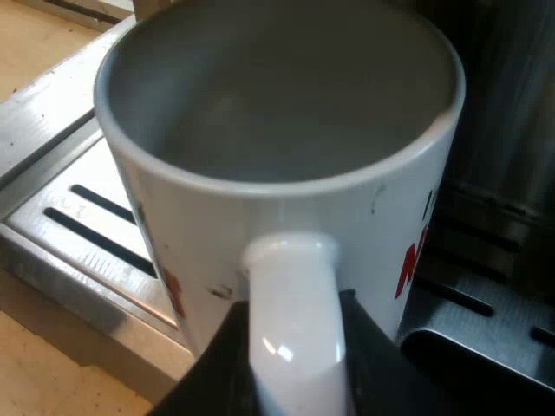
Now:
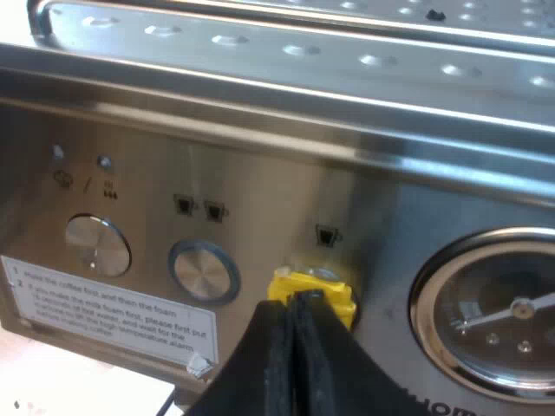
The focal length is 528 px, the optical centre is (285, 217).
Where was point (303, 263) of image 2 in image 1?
out of view
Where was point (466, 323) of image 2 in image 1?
out of view
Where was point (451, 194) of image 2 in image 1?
out of view
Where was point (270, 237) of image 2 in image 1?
out of view
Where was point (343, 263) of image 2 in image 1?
out of view
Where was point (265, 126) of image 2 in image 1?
out of view
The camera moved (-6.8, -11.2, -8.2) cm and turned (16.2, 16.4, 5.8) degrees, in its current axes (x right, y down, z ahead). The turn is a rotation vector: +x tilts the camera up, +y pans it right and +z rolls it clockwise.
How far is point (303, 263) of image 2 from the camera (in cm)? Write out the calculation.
Match in image 1: out of view, so can't triangulate
Estimated depth ≈ 12.4 cm
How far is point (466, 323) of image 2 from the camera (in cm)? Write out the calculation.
Match in image 1: out of view, so can't triangulate
Estimated depth ≈ 11.8 cm
